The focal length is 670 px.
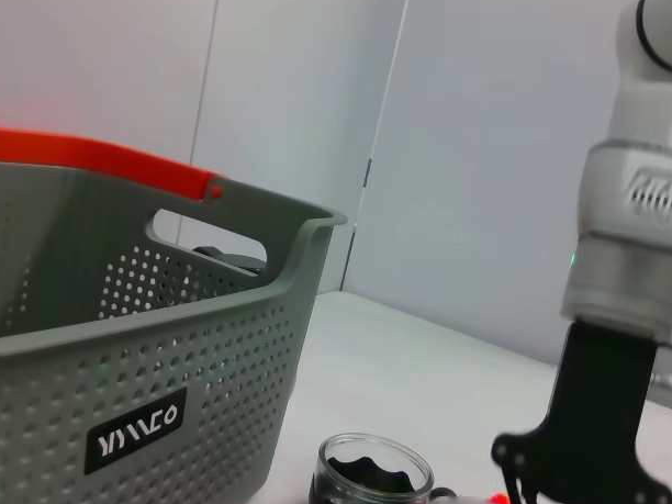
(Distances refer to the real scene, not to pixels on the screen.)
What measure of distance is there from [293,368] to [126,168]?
0.722 ft

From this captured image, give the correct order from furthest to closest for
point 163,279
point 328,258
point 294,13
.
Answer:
point 328,258 > point 294,13 > point 163,279

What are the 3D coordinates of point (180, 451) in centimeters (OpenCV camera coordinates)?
(-7.7, 9.9, 33.1)

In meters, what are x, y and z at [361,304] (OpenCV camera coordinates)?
(0.038, 0.078, 0.989)

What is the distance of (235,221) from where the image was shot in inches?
19.29

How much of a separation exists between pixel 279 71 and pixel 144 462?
0.538 m

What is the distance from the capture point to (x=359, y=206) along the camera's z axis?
1015mm

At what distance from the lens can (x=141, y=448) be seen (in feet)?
0.990

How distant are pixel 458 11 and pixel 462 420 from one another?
1.876 feet

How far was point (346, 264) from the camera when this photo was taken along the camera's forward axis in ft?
3.386

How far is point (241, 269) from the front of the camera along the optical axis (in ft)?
1.633

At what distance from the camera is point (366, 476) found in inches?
17.45

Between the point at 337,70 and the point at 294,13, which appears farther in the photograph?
the point at 337,70

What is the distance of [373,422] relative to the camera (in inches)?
23.85

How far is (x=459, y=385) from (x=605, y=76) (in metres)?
0.444

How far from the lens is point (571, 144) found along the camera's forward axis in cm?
88.9

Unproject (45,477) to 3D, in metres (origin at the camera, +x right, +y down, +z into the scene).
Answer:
(-0.111, 0.086, 0.257)

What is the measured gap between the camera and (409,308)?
3.273 ft

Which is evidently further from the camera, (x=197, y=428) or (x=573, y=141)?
(x=573, y=141)

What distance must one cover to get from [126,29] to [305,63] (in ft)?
0.902

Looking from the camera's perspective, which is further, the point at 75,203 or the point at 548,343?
the point at 548,343

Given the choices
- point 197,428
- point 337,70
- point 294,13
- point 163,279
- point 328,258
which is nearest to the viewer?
point 197,428

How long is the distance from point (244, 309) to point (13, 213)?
24.9cm
